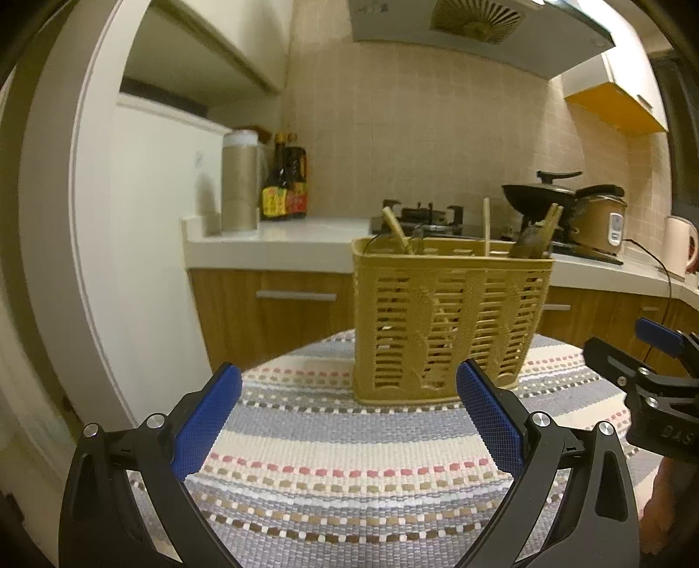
Say which is nearer to the lens: the tan woven plastic utensil basket at [450, 319] or the white fridge at [144, 245]. Reply in plain English. Answer: Depth-wise, of the tan woven plastic utensil basket at [450, 319] and the white fridge at [144, 245], the nearer is the tan woven plastic utensil basket.
Would the point at [494, 332] be more than 0.5 m from the camera in this shot? (Y/N) Answer: N
Looking at this photo, would you say the point at [468, 181] is nearer to the camera than the striped woven cloth at [358, 463]? (Y/N) Answer: N
Roughly how far is the tan woven plastic utensil basket at [450, 319] from the striped woven cloth at [358, 463] in the actual scene? Reply in plain English. Answer: From the tan woven plastic utensil basket at [450, 319] to the striped woven cloth at [358, 463] it is 0.136 m.
Can you tell how far the point at [428, 412] is from the camera? Reply in plain English. Answer: The point at [428, 412] lies at roughly 0.226 m from the camera.
Could you check if the point at [432, 450] is closer to the camera than 0.4 m? (Y/N) Answer: Y
Note to self: check how much farther the point at [254, 324] is from the camera than the point at [444, 454]. Reply in plain English. Answer: Relative to the point at [444, 454], the point at [254, 324] is further back by 0.304 m.
Not the pixel distance, the real one: how far is the white fridge at [144, 245] from the point at [444, 454]? Reply in plain English. Answer: distance from the white fridge at [144, 245] to the point at [444, 454] is roughly 0.472 m
